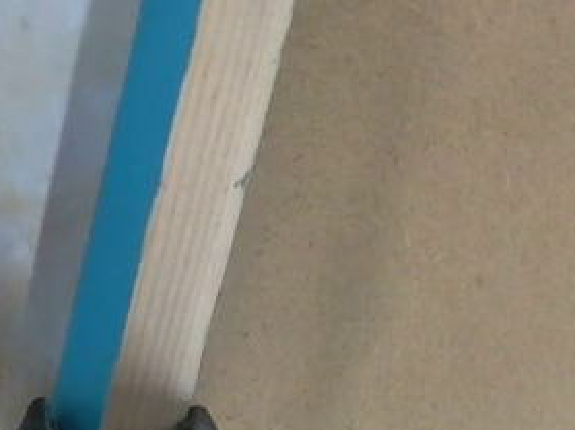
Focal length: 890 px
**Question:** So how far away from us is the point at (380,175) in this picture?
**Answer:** 16.8 cm

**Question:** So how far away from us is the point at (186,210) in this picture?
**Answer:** 13.4 cm

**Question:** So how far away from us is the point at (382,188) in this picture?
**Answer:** 16.9 cm

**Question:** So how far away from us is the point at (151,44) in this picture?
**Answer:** 13.6 cm

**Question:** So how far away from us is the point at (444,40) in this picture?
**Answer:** 16.9 cm

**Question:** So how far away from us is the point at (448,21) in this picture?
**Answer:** 16.8 cm

